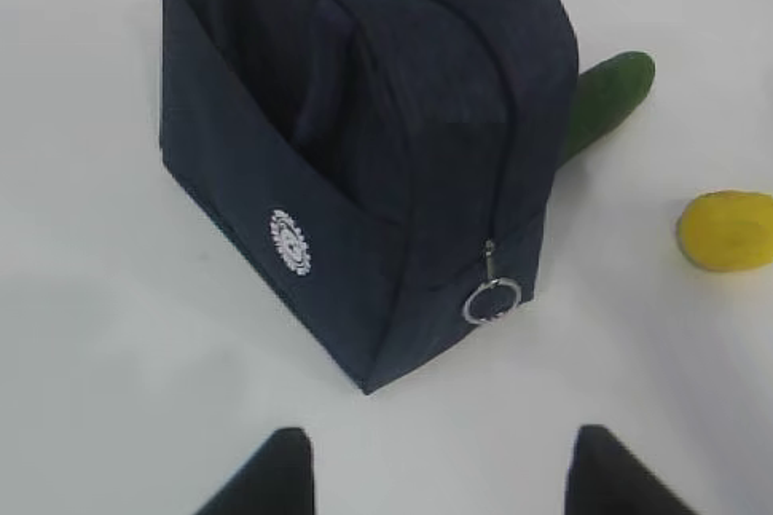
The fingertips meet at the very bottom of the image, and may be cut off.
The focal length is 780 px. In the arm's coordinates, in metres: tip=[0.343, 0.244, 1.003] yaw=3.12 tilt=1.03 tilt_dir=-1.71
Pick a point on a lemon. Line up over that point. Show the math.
Lemon: pixel (735, 231)
Where the gripper would land: below the picture
Offset right in the picture ≈ 0.187 m
Offset up in the picture ≈ 0.220 m
Picture right, in the arm's axes = (cos(yaw), sin(yaw)) = (cos(3.12), sin(3.12)) = (-1.000, 0.022)
Picture up, in the arm's axes = (-sin(yaw), cos(yaw)) = (-0.022, -1.000)
Move = offset right × picture right + offset up × picture up = 0.187 × (-1.000, 0.022) + 0.220 × (-0.022, -1.000) = (-0.192, -0.216) m
Goal = tip + move = (0.343, 0.244) + (-0.192, -0.216) = (0.151, 0.028) m
Distance to move = √((-0.192)² + (-0.216)²) = 0.289 m
Lined up before moving (within 0.02 m)? 0.289 ≥ 0.02, so no
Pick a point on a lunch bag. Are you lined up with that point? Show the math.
Lunch bag: pixel (378, 112)
Where the gripper would land: below the picture
Offset right in the picture ≈ -0.011 m
Offset up in the picture ≈ 0.137 m
Picture right, in the arm's axes = (cos(yaw), sin(yaw)) = (cos(3.12), sin(3.12)) = (-1.000, 0.022)
Picture up, in the arm's axes = (-sin(yaw), cos(yaw)) = (-0.022, -1.000)
Move = offset right × picture right + offset up × picture up = -0.011 × (-1.000, 0.022) + 0.137 × (-0.022, -1.000) = (0.008, -0.137) m
Goal = tip + move = (0.343, 0.244) + (0.008, -0.137) = (0.351, 0.107) m
Distance to move = √(0.008² + (-0.137)²) = 0.137 m
Lined up (within 0.02 m)? 0.137 ≥ 0.02, so no
